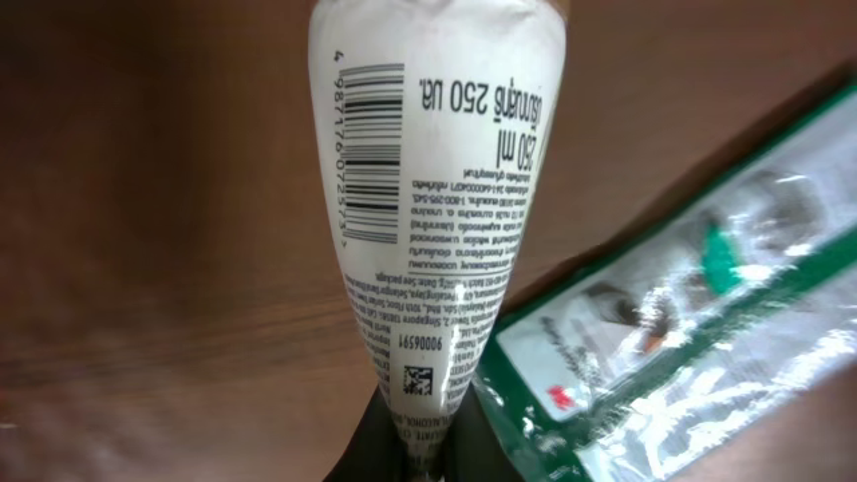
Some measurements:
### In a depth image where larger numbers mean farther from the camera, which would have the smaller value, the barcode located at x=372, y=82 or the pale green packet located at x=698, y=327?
The barcode.

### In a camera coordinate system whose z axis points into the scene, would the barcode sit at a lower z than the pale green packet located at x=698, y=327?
Yes.

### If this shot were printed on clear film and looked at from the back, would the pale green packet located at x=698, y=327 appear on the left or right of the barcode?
Left.

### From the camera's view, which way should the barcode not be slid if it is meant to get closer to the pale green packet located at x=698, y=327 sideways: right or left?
Left.

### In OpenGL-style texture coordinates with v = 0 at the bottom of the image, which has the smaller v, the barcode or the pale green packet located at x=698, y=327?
The pale green packet.

